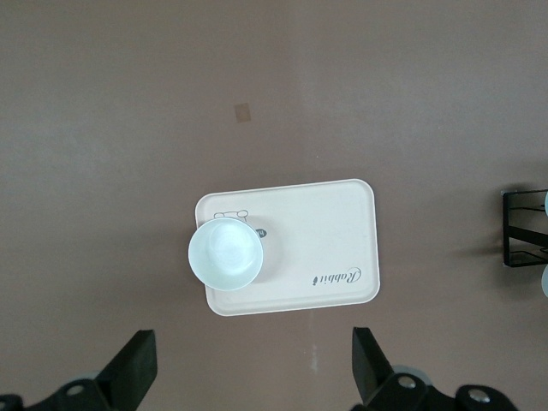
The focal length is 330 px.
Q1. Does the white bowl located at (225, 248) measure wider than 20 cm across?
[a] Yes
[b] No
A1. b

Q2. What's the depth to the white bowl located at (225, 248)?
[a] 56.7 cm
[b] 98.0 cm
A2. a

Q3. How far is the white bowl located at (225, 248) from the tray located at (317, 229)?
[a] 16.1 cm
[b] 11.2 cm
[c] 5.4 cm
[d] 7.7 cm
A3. a

